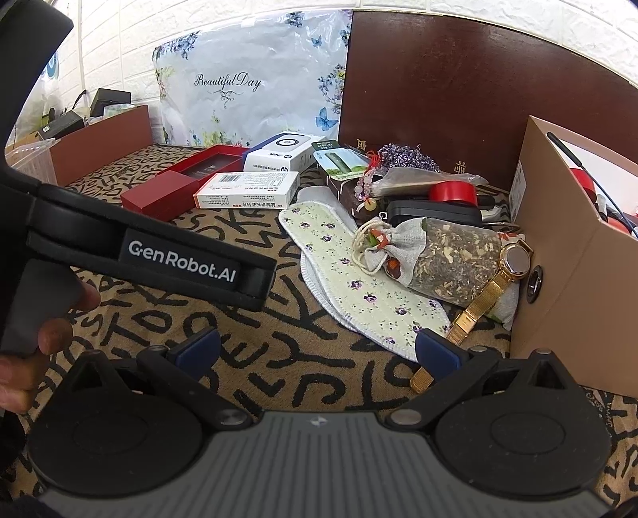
The spot at (434, 150) lies at roughly 368mm from the camera.
Seen from the camera, the spot at (521, 255) lies at a depth of 178mm.
The distance between the lens and the spot at (279, 138) is 413mm.
Seen from the camera, the spot at (338, 168) lies at a depth of 292mm.
Judging by eye, the spot at (296, 185) is 340mm from the camera.
Comparing the spot at (143, 133) with the spot at (295, 358), the object at greater depth is the spot at (143, 133).
